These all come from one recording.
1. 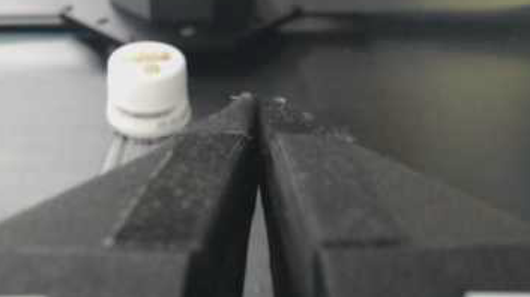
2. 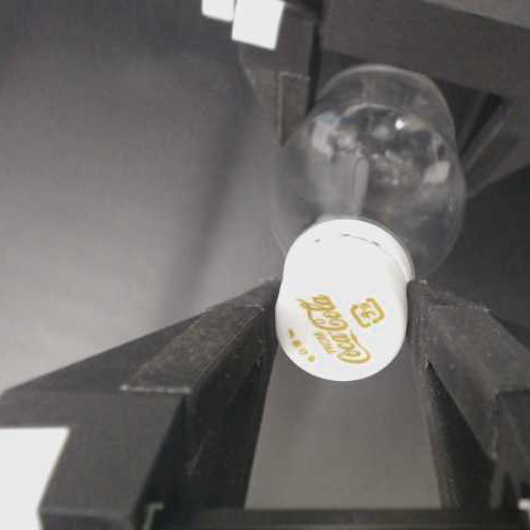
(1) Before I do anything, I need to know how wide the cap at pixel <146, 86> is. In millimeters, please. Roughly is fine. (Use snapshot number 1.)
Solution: 32
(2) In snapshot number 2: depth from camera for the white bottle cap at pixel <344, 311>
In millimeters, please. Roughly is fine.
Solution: 157
